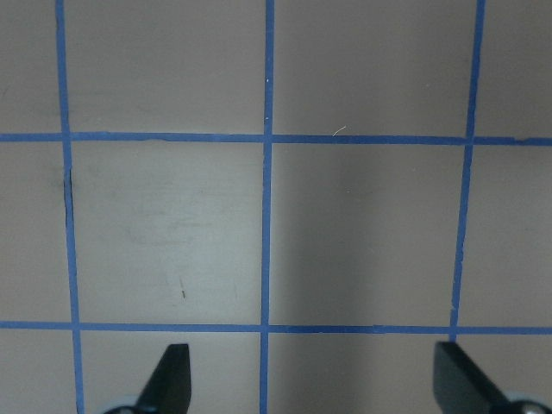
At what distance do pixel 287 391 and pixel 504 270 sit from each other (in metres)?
0.32

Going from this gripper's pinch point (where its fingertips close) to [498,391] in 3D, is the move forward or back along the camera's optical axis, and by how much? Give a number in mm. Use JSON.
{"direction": "back", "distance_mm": 47}

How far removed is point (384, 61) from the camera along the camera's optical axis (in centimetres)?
46.3

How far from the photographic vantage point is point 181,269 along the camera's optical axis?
1.628 feet

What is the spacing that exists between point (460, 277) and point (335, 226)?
0.17m

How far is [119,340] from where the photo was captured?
508mm

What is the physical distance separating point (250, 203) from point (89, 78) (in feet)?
0.78

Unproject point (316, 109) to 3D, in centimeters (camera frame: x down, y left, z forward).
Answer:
(-11.5, -4.4, 47.0)

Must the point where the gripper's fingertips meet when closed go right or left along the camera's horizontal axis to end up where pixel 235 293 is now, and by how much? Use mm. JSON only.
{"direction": "left", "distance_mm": 67}

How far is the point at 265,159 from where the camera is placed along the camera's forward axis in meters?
0.48

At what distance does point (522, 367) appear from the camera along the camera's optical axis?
515 millimetres

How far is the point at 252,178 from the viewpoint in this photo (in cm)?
48.1

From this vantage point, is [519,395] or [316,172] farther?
[519,395]

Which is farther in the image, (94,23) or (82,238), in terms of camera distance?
(82,238)

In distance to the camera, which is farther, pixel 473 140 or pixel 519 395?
pixel 519 395

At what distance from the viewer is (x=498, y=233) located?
49.1cm

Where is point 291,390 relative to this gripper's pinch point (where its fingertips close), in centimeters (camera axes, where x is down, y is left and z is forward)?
(18.1, -0.4, 35.8)

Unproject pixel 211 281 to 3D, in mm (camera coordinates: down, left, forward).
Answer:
(94, 85, 498)

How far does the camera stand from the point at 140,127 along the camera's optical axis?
472 millimetres

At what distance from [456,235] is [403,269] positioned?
78mm

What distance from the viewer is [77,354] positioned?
0.51 meters

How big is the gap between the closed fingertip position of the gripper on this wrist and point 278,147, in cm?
34.1

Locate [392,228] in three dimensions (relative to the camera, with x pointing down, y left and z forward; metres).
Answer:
(0.028, -0.138, 0.490)

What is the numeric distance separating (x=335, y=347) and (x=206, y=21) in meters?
0.42

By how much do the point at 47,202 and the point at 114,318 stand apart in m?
0.17
